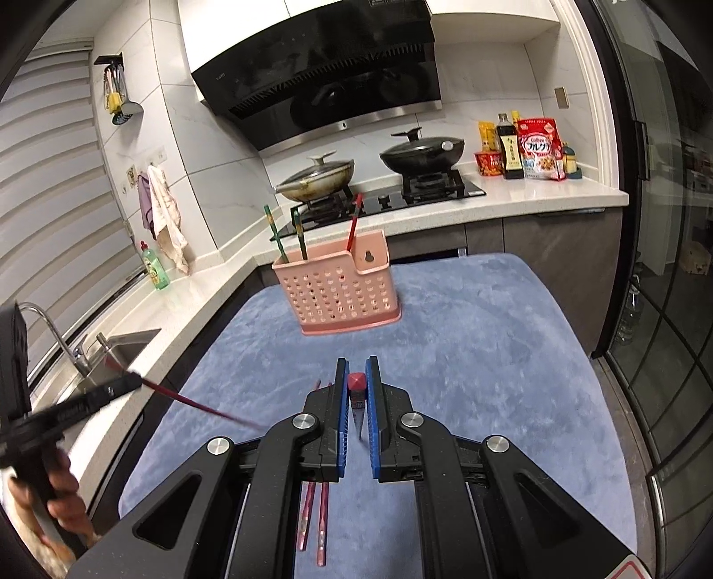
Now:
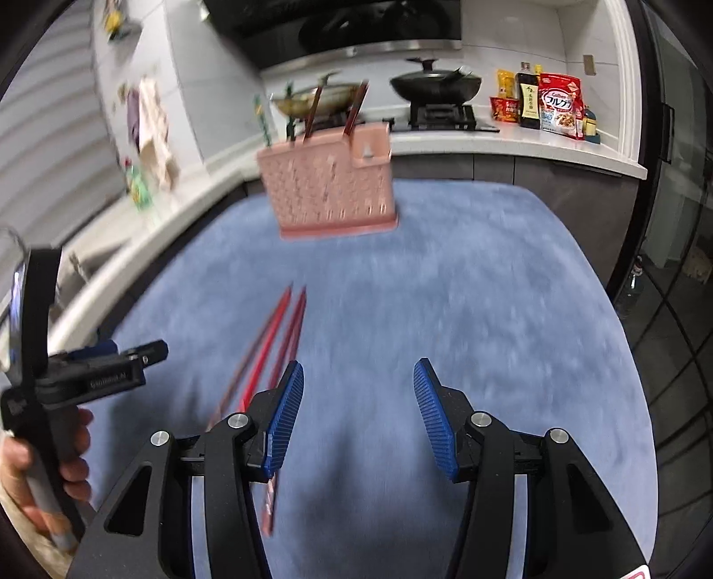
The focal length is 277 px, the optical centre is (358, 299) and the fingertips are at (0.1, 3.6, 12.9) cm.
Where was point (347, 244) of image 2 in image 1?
[360, 339]
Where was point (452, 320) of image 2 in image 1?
[448, 400]
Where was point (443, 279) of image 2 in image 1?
[440, 365]
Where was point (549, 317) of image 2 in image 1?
[527, 385]
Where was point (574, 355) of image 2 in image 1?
[547, 413]
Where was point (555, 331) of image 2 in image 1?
[532, 396]
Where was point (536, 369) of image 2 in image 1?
[514, 430]
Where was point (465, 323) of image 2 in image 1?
[458, 401]
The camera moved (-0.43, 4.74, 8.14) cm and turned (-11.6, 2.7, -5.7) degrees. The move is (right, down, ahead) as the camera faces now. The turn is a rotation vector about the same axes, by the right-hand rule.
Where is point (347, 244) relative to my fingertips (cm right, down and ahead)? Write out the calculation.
Match in image 1: (360, 339)
Lens distortion: small
With the camera's turn undone = (360, 339) rotated by (11.6, -2.7, 5.7) degrees = (346, 282)
Shift in y = 282 − 244 = 38 px
Pixels from centre = 282 − 299 = -17 px
Depth = (focal length × move down − pixels from centre × move ahead) / shift = (277 × 4.74 − (-17) × 8.14) / 38 = (1312.98 − (-138.38)) / 38 = 1451.36 / 38 = 38.2 cm
Right of the camera = (x − centre x) × depth / focal length = (347 − 358) × 38.2 / 277 = -1.5 cm
Down from the camera = (y − centre y) × depth / focal length = (244 − 299) × 38.2 / 277 = -7.6 cm
Offset = (right, down, depth) − fingertips = (-1.5, -7.6, 38.2) − (0.1, 3.6, 12.9) = (-1.6, -11.2, 25.3) cm
Between the fingers? no
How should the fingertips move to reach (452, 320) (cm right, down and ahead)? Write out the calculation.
Match in image 1: (448, 400)
Lens distortion: too large to triangulate
Depth ≈ 24.8 cm
Right of the camera ≈ 8.8 cm
Down from the camera ≈ 2.0 cm
Offset = (right, down, depth) − fingertips = (8.8, 2.0, 24.8) − (0.1, 3.6, 12.9) = (8.7, -1.6, 11.9) cm
Between the fingers? no
